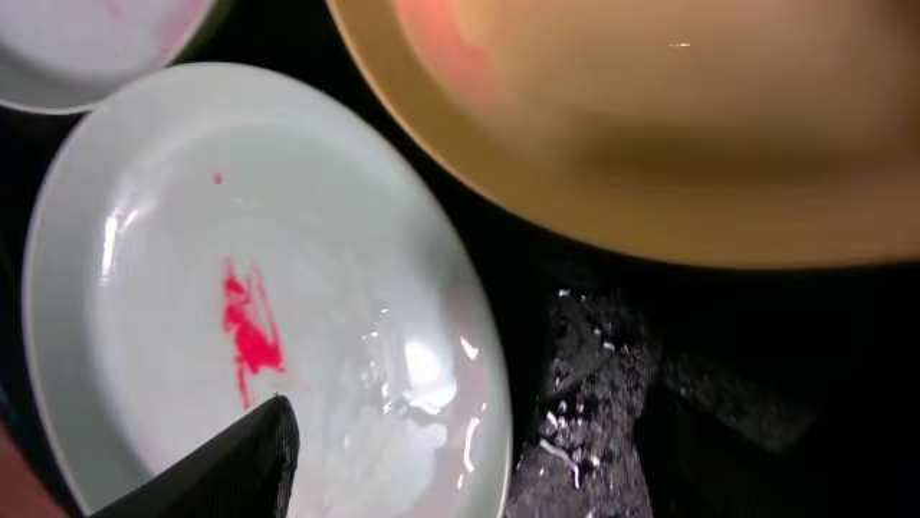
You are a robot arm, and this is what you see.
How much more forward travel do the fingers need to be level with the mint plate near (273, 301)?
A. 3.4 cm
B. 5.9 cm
B.
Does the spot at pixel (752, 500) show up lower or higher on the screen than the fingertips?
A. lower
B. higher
A.
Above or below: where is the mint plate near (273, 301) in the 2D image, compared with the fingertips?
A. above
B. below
A.
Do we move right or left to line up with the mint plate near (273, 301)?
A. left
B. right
A.
